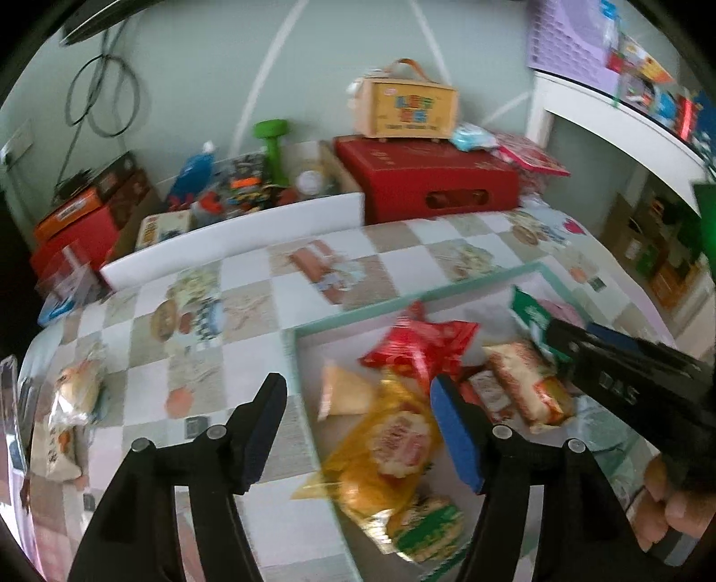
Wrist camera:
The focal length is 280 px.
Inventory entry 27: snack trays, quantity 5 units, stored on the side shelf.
For the log: distance between the spot at [385, 452] and point [403, 211]? Estimated: 384 millimetres.
How far does the camera sit from the spot at [385, 452]? The depth is 134 millimetres.
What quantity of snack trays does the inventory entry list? 5 units
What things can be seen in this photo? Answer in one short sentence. There is a tray of wrapped snacks on a checked table covering, with boxes, a green object and assorted items behind it, and a black gripper in front.
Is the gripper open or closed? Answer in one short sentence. The gripper is open.
Quick one: depth of point [227, 211]? Estimated at 422 millimetres.
Which is at less depth: point [546, 177] or point [268, 256]? Point [268, 256].
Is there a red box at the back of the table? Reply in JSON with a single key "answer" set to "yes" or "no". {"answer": "yes"}
